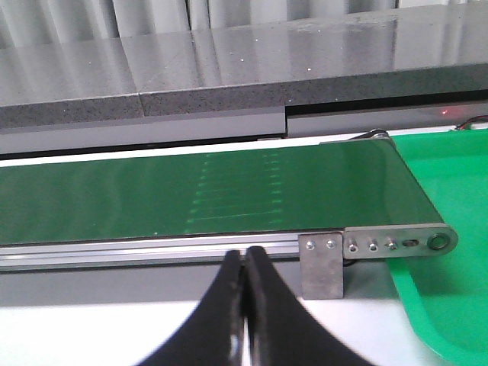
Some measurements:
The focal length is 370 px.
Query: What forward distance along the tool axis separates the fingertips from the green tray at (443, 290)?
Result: 16.1 centimetres
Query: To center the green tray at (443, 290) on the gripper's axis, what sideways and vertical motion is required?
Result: right 16.1 centimetres; down 12.7 centimetres
